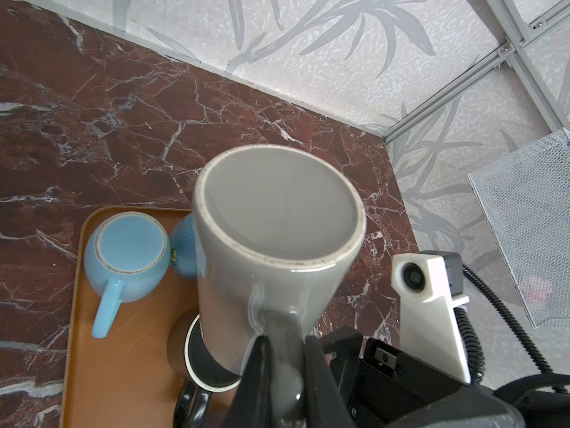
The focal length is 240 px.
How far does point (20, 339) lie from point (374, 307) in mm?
552

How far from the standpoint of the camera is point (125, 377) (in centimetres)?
27.2

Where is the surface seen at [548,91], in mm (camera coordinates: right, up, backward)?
(612, 266, -546)

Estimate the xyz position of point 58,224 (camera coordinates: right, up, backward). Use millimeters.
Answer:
(-268, -12, -288)

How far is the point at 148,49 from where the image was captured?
0.436 m

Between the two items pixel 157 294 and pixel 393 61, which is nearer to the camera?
pixel 157 294

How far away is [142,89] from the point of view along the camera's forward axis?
40.3 cm

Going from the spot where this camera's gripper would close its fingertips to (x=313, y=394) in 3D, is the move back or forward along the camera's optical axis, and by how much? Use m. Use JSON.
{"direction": "back", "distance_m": 0.032}

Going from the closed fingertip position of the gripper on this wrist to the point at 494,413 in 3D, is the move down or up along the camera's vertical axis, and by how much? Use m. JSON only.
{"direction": "down", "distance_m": 0.040}

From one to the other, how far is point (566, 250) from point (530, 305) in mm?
139

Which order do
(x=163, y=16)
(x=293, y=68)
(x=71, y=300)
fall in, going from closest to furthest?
1. (x=71, y=300)
2. (x=163, y=16)
3. (x=293, y=68)

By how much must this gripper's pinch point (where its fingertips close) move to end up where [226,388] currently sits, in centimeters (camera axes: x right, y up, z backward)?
(-5.8, -11.0, -14.4)

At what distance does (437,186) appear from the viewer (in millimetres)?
753

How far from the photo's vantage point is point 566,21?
20.99 inches

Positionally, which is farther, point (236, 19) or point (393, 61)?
point (393, 61)

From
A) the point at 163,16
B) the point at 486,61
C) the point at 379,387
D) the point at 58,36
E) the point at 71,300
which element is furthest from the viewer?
the point at 486,61

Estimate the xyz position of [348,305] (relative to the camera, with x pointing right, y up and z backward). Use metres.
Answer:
(0.130, -0.176, -0.491)

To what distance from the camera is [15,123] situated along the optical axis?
0.297m

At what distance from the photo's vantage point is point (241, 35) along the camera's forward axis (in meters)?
0.487

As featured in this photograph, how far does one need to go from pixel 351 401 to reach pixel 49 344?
30.3 cm

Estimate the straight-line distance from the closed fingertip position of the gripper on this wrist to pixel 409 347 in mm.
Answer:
143

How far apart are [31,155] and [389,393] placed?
0.448m

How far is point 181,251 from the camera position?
291 millimetres

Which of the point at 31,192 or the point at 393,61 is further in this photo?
the point at 393,61

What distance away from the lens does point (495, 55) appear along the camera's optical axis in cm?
61.9

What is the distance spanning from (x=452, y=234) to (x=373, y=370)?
675 millimetres

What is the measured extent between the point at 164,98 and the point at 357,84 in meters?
0.495
